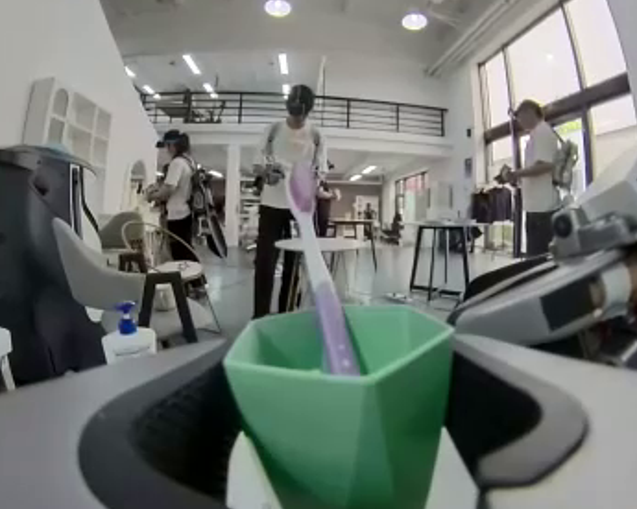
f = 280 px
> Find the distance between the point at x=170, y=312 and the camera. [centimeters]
100.6cm
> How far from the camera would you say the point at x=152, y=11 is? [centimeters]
478.7cm
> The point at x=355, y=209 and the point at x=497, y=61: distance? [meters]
4.846m
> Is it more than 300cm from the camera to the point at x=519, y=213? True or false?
True
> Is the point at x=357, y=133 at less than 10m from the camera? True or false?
True
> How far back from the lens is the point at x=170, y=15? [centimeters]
475.8cm
